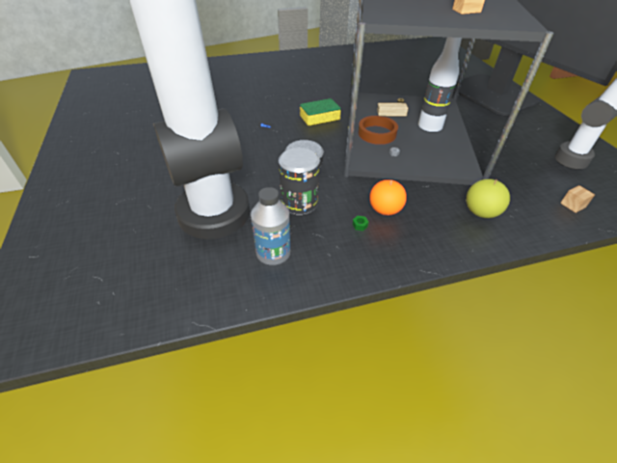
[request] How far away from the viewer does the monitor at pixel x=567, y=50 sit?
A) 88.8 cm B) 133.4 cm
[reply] A) 88.8 cm
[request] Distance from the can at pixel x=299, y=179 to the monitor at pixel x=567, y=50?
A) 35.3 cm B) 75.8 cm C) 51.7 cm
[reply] B) 75.8 cm
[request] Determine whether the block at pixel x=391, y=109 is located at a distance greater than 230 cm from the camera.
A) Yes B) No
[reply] B) No
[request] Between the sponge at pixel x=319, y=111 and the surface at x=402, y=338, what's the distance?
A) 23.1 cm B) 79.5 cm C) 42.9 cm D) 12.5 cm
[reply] B) 79.5 cm
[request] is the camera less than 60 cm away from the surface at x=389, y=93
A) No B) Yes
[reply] A) No
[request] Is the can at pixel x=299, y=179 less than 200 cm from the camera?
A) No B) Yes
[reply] B) Yes
